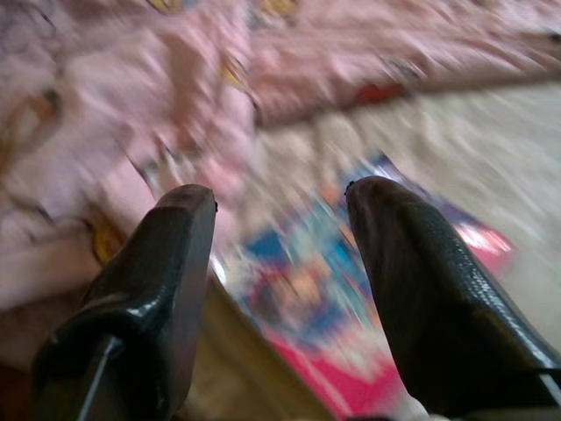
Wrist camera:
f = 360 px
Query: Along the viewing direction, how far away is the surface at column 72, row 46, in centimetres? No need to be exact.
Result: 46 centimetres
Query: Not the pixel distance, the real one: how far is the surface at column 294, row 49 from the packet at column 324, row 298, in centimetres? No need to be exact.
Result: 34 centimetres
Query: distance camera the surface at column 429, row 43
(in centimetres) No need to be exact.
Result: 46 centimetres
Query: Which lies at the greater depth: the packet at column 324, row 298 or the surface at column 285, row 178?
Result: The surface at column 285, row 178
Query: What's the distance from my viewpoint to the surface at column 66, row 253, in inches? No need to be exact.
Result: 11 inches
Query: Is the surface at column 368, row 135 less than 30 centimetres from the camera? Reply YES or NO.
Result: NO
